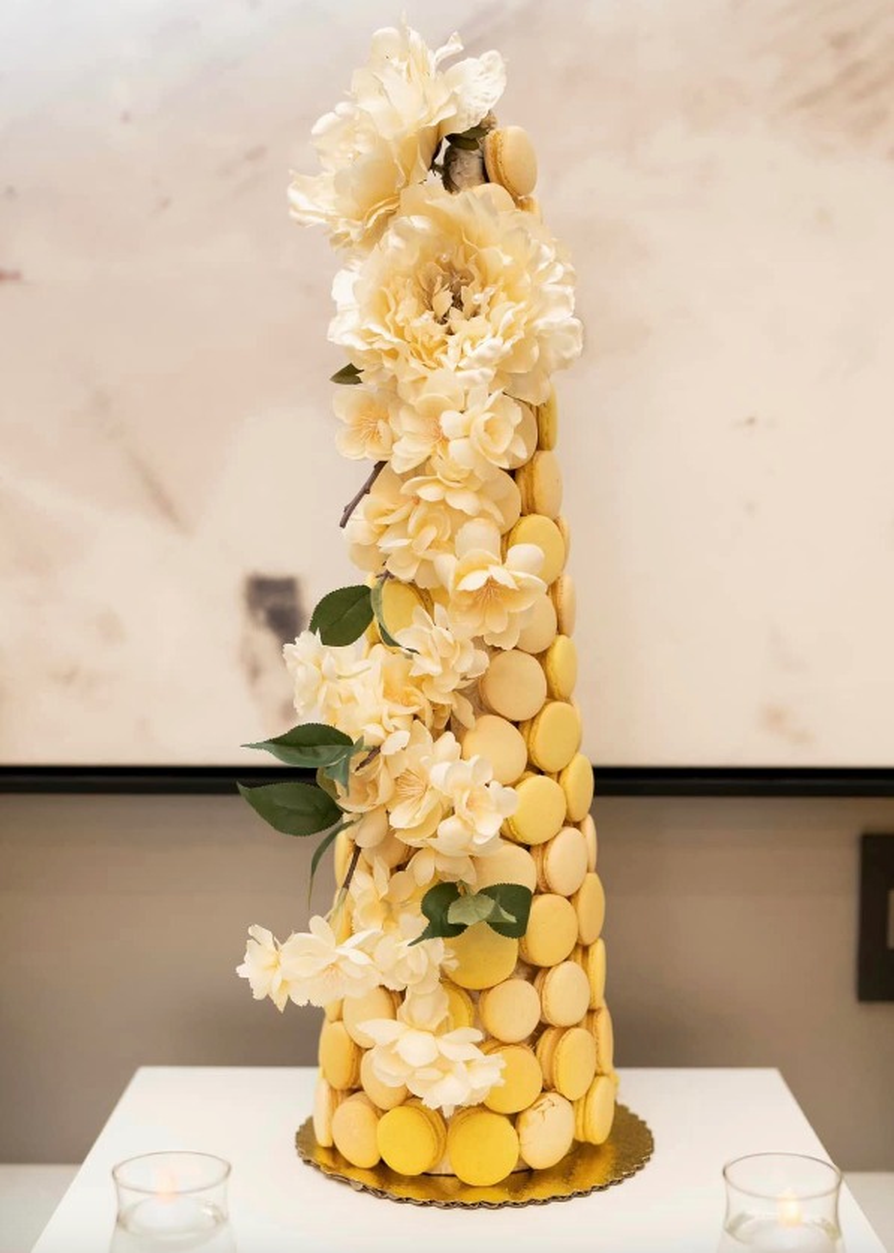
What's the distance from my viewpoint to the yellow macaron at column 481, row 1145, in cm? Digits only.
134.7
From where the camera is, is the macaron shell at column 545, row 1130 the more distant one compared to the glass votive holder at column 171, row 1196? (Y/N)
Y.
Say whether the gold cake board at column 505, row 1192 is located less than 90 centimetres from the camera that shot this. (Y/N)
N.
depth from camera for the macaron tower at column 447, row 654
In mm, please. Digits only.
1309
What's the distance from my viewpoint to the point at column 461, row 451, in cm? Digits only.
129.5
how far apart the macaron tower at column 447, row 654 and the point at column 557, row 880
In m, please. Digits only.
0.174
